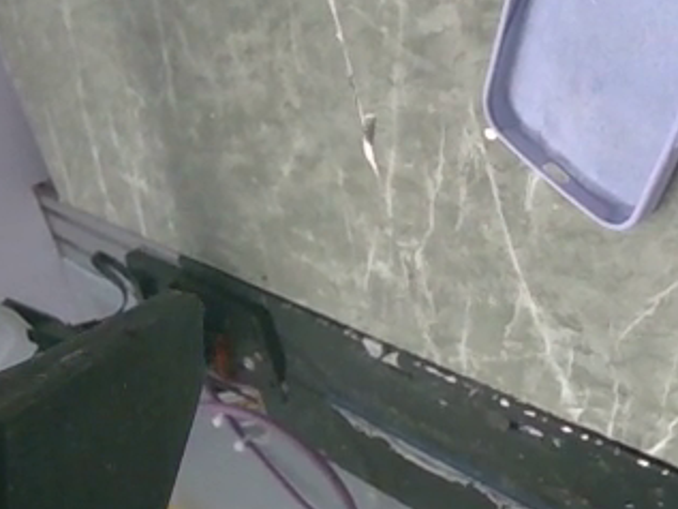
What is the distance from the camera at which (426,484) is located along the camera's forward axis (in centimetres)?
53.0

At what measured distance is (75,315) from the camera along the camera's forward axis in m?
0.960

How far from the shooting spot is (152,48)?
571mm

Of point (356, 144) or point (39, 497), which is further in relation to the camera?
point (356, 144)

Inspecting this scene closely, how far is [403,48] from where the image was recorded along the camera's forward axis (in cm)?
37.6

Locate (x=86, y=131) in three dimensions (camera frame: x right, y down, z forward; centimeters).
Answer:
(-18.5, -9.3, 73.4)

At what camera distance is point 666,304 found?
0.319m

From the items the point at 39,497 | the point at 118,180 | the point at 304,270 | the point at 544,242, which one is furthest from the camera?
the point at 118,180

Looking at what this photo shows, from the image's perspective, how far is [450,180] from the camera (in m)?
0.390

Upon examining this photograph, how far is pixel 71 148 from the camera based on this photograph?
78.4 cm

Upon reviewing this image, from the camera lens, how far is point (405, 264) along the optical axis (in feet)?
1.480

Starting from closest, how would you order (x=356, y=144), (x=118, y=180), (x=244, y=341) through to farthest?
(x=356, y=144), (x=244, y=341), (x=118, y=180)

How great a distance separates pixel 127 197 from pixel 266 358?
0.189 metres

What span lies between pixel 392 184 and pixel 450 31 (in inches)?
3.90

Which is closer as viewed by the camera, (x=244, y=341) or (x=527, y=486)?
(x=527, y=486)

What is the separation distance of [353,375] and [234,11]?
0.215m

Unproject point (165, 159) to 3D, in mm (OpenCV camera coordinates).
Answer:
(-110, -63, 635)

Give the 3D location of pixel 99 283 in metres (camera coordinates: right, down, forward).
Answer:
(-0.204, 0.023, 0.863)

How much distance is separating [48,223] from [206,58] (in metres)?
0.448

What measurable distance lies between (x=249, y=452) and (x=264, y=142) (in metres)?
0.330

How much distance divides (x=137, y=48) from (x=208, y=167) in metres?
0.086

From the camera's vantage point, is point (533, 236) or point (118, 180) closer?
point (533, 236)

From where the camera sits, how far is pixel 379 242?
1.518 feet
